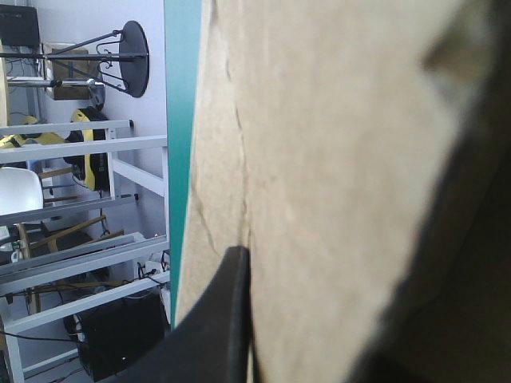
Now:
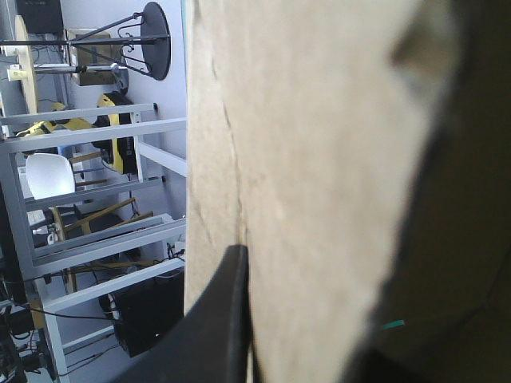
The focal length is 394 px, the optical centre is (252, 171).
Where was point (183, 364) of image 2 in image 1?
on the gripper
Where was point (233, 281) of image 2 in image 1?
on the gripper
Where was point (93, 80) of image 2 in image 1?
[68, 95]
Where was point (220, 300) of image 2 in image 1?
on the gripper
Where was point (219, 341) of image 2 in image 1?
on the gripper
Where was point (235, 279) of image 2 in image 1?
on the gripper
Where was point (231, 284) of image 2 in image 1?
on the gripper
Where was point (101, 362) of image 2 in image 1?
out of view
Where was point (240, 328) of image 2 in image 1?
on the gripper
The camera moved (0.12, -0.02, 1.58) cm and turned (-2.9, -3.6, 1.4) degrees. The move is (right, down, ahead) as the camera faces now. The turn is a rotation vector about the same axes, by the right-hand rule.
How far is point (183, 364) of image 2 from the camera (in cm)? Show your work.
Same point in image 1: it moves with the camera, so can't triangulate
Estimated depth ≈ 6.3 cm
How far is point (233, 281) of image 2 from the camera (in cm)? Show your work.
Same point in image 1: it moves with the camera, so can't triangulate
Estimated depth ≈ 9.3 cm
